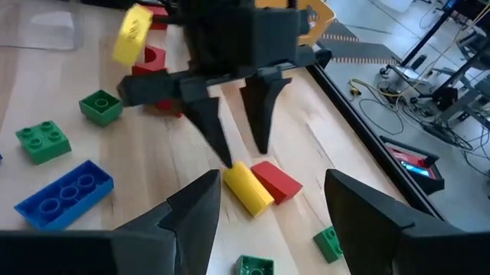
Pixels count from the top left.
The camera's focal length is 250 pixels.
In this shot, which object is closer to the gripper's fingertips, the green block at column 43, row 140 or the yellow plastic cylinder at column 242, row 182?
The yellow plastic cylinder
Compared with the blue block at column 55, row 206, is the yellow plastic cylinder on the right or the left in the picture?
Right
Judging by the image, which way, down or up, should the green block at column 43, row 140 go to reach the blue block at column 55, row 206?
Down
